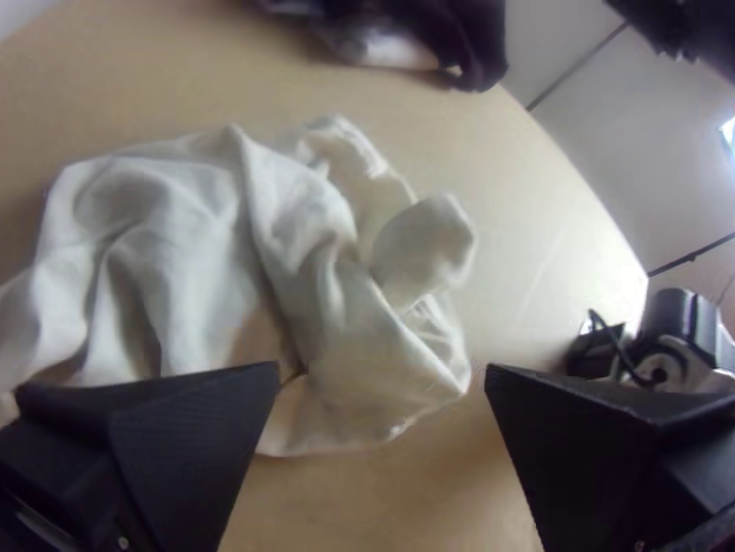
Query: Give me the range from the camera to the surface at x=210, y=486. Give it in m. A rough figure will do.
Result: Around 0.07 meters
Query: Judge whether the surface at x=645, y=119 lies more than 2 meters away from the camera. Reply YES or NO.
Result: NO
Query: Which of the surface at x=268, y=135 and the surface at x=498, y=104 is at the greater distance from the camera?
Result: The surface at x=498, y=104
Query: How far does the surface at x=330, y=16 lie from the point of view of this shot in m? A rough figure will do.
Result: Around 0.28 meters
